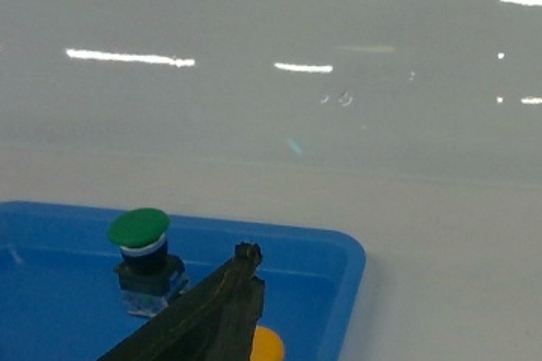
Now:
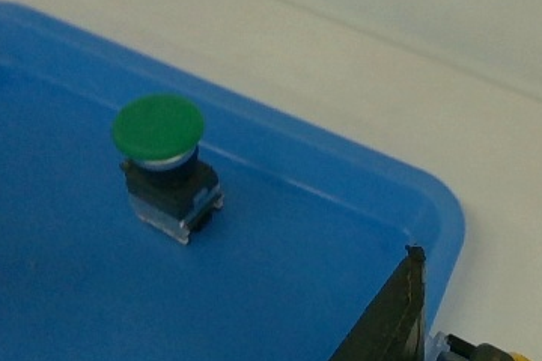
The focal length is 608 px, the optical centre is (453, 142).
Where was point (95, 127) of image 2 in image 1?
[85, 269]
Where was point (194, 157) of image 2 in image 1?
[166, 247]
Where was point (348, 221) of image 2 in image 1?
[285, 281]
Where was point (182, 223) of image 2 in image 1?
[163, 299]
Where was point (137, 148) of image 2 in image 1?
[127, 240]
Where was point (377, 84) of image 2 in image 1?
[291, 198]
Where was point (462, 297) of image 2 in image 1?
[378, 306]
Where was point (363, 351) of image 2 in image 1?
on the gripper
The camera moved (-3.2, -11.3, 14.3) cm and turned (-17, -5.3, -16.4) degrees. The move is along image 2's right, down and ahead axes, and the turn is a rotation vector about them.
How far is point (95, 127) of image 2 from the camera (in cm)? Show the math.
Match in image 1: (85, 269)
Lens distortion: small
Corrected for the turn = (85, 269) rotated by (17, 5.3, 16.4) degrees = (161, -9)
Shift in y = -9 - 127 = -136 px
Pixels from centre = -9 - 142 = -151 px
Depth = (focal length * move down - pixels from centre * move ahead) / shift = (608 * (-11.3) - (-151) * 14.3) / (-136) = (-6870.4 - (-2159.3)) / (-136) = -4711.1 / (-136) = 34.6 cm
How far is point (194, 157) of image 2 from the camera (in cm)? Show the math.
Match in image 1: (166, 247)
Lens distortion: small
Corrected for the turn = (166, 247) rotated by (17, 5.3, 16.4) degrees = (237, -8)
Shift in y = -8 - 157 = -165 px
Pixels from centre = -8 - 142 = -150 px
Depth = (focal length * move down - pixels from centre * move ahead) / shift = (608 * (-11.3) - (-150) * 14.3) / (-165) = (-6870.4 - (-2145)) / (-165) = -4725.4 / (-165) = 28.6 cm
